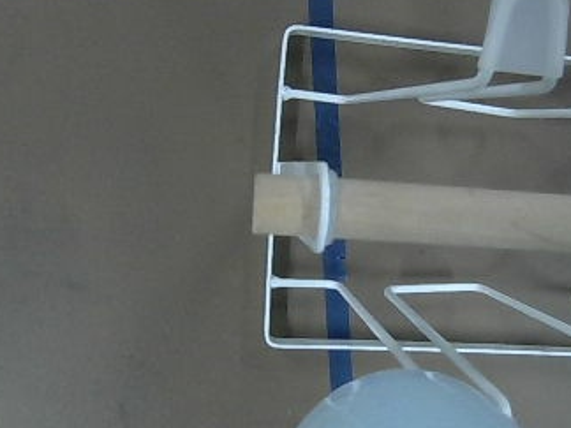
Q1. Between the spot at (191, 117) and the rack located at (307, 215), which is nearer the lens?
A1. The rack located at (307, 215).

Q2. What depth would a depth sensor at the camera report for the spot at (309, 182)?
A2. 17.6 cm.

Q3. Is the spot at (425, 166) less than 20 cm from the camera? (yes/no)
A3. No.

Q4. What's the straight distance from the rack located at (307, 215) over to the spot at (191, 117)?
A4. 18.1 cm.

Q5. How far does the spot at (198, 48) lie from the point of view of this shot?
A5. 34.5 cm.

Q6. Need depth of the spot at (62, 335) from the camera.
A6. 34.8 cm.

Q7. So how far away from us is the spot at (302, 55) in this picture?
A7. 34.6 cm.

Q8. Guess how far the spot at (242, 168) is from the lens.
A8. 34.8 cm.

